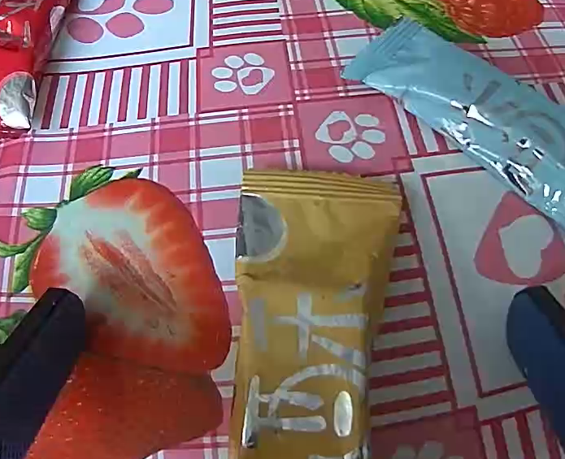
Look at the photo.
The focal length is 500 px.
Tell me if pixel column 438, row 187 is nearer to the camera than 7 centimeters. Answer yes or no.
Answer: No
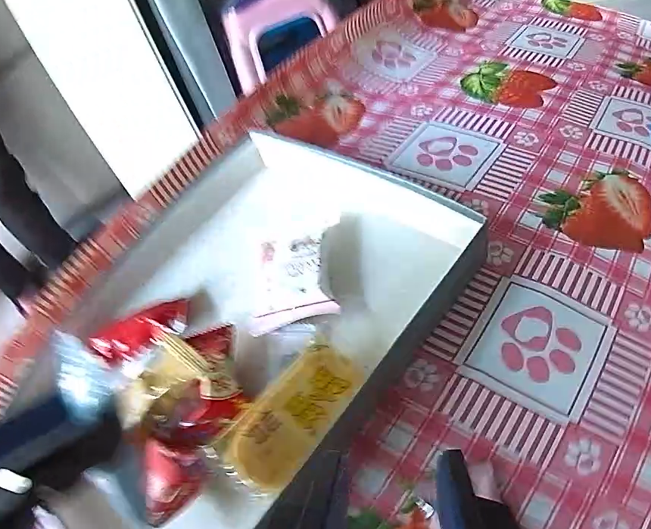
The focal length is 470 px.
Tell me if pixel column 122, row 318 is nearer to the camera than 49 centimeters. Answer yes or no.
Answer: Yes
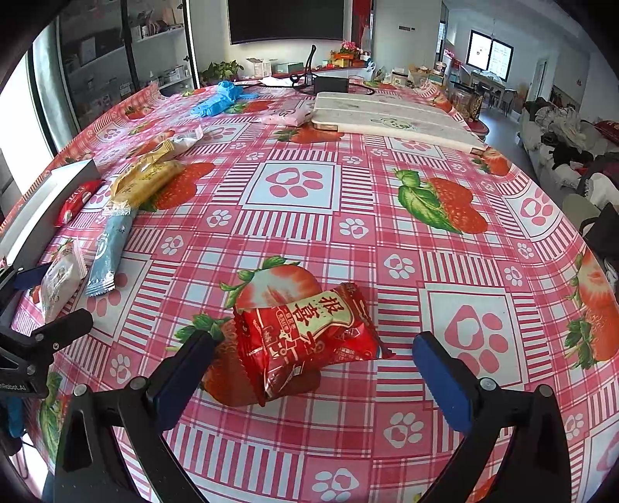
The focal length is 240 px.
Tell me if pixel column 390, row 181 is nearer to the camera than 8 centimeters. Answer yes or no.
Answer: No
